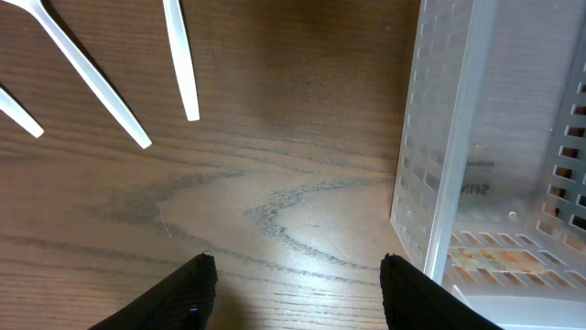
Moving the white container located at [489, 203] over to the white handle located at [174, 17] requires a horizontal shift in the frame to the left.
As seen in the photo, from the spoon located at [124, 120] the gripper is off to the right.
Considering only the image's vertical axis, the way the white container located at [489, 203] lies from the spoon located at [124, 120] is down.
In this shot, the vertical image direction of the white handle located at [174, 17] with respect to the spoon located at [124, 120] is up.
